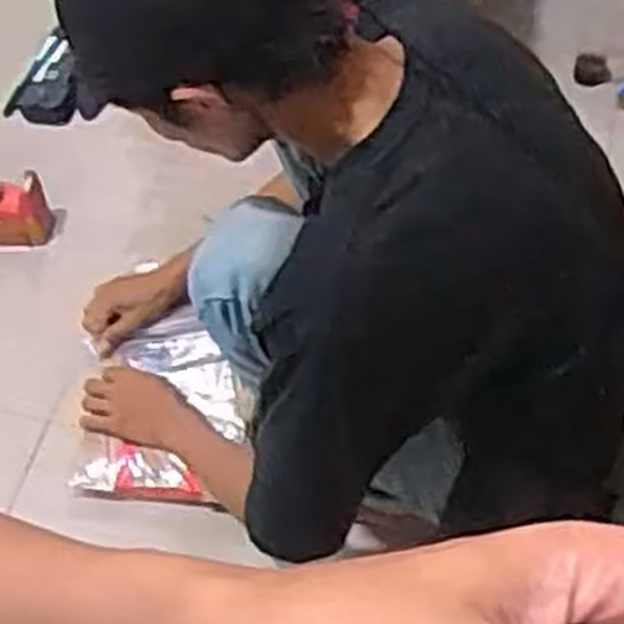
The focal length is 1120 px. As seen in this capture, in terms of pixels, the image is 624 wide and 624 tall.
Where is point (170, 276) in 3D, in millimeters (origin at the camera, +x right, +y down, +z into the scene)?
(-170, -43, 1343)

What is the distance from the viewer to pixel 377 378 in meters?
0.896

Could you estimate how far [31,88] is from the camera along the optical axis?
3.031 feet

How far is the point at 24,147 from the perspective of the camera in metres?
1.893

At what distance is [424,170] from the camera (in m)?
0.871

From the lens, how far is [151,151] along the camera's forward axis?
171.2 centimetres

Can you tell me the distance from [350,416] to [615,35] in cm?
113.5

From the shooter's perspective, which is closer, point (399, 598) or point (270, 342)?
point (399, 598)

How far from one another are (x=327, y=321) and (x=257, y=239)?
0.089 meters

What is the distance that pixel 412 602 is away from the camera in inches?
11.10

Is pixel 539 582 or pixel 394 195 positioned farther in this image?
pixel 394 195

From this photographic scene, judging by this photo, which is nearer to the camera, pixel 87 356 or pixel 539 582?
pixel 539 582

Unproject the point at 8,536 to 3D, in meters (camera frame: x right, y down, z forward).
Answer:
(-0.116, 0.085, 0.415)

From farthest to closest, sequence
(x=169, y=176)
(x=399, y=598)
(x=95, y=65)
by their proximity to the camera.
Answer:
(x=169, y=176), (x=95, y=65), (x=399, y=598)

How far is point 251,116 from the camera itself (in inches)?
34.73

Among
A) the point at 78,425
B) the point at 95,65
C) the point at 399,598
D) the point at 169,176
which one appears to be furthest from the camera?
the point at 169,176

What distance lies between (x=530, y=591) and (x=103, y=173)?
1562 millimetres

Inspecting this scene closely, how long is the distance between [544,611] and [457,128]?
0.655 meters

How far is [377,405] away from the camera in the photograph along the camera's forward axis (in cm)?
91.1

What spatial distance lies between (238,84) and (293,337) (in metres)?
0.195

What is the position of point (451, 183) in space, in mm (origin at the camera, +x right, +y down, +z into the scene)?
(106, -96, 864)

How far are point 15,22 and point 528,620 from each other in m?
1.733

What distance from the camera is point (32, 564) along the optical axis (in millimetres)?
387
